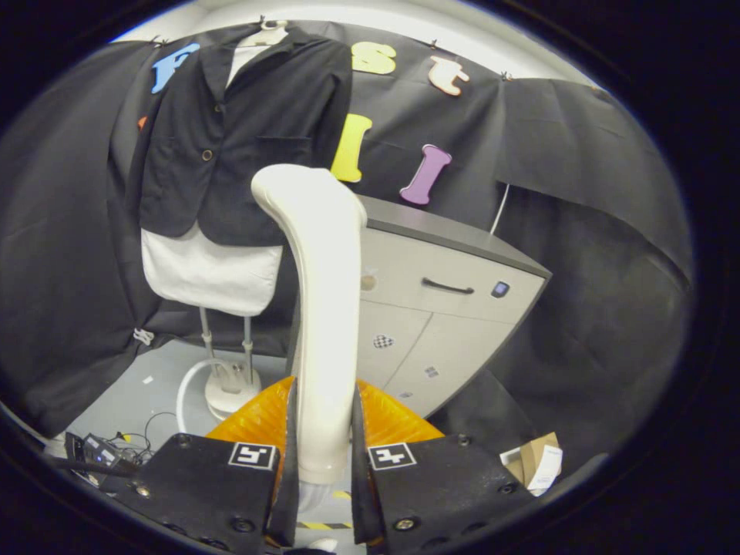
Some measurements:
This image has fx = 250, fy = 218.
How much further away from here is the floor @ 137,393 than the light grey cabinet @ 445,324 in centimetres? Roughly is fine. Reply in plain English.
The depth of the floor @ 137,393 minus the depth of the light grey cabinet @ 445,324 comes out to 20 cm.
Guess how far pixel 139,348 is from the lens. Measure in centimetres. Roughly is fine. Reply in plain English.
Pixel 139,348 has a depth from the camera of 97 cm.
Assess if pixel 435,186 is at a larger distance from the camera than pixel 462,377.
yep
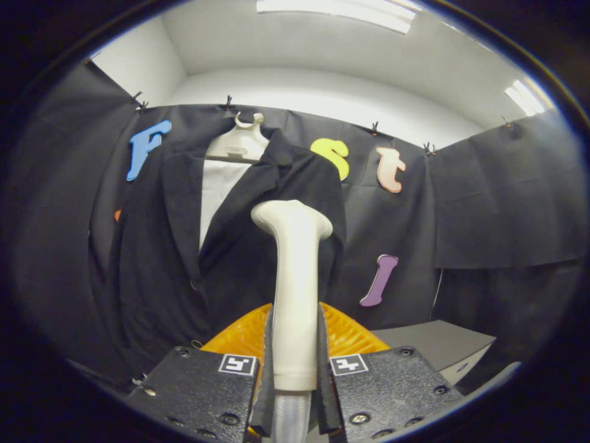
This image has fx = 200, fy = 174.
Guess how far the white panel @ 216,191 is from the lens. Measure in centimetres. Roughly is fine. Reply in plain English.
The white panel @ 216,191 has a depth from the camera of 32 cm.
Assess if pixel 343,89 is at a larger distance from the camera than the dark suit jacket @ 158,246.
yep
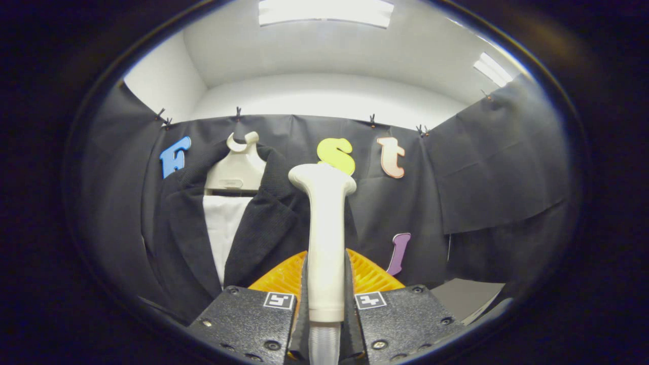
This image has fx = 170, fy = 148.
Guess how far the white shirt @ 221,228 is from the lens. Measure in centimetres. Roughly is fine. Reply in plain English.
The white shirt @ 221,228 has a depth from the camera of 22 cm.
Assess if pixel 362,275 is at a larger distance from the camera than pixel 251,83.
nope
